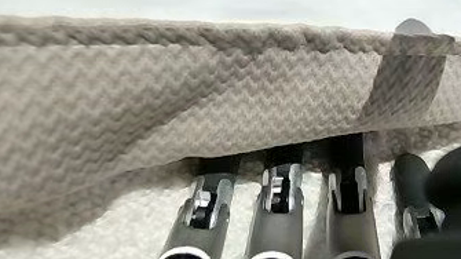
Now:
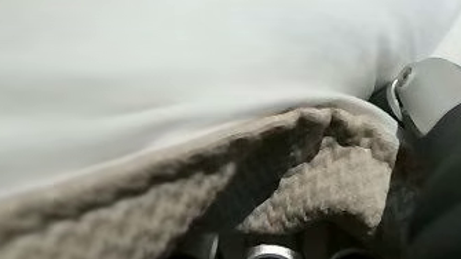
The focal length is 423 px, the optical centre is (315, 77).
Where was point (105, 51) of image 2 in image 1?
out of view
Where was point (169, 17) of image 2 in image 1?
out of view
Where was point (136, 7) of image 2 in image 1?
out of view
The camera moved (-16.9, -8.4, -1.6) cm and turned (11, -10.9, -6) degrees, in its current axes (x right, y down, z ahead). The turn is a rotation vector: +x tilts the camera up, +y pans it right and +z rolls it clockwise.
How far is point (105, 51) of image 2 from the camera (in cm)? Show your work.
Match in image 1: out of view, so can't triangulate
Depth ≈ 9.4 cm
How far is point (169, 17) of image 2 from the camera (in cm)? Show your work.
Match in image 1: out of view, so can't triangulate
Depth ≈ 10.6 cm
